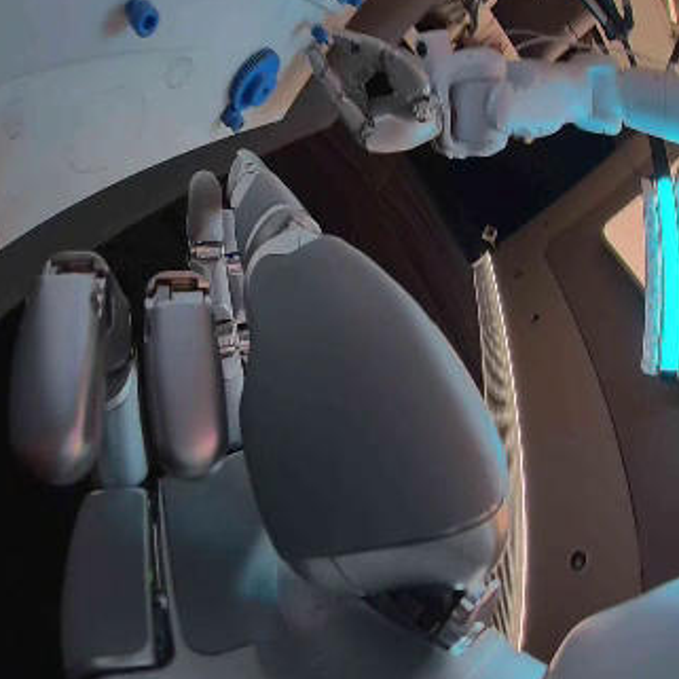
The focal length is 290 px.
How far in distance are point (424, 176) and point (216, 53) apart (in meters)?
2.475

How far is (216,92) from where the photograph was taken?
0.198 metres

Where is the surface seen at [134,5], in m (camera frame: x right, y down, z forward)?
(-0.088, -0.114, 0.065)

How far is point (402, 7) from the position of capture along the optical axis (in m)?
0.360

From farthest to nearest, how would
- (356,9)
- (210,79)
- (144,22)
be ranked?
(356,9) → (210,79) → (144,22)

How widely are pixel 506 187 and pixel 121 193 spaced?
2.843m

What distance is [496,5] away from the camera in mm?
844

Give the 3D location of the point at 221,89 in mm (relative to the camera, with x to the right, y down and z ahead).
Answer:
(-105, -179, 200)

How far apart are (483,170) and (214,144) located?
2.586 meters

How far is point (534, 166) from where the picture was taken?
2.090 meters

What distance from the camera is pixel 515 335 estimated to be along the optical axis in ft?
6.223

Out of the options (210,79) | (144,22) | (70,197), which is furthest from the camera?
(210,79)

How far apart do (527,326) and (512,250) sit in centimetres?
78.7

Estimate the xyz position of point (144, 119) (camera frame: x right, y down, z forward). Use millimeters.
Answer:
(-142, -126, 150)

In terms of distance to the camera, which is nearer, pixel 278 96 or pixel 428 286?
pixel 278 96

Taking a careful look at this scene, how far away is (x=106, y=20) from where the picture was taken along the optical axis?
2.52 inches

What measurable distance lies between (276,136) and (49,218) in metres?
0.400

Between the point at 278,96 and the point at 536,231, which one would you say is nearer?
the point at 278,96

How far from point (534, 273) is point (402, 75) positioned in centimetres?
234.5

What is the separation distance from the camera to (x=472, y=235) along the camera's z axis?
2.494 m

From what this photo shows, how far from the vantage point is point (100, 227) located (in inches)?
8.01

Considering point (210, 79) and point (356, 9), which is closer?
point (210, 79)

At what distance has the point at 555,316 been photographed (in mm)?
1692
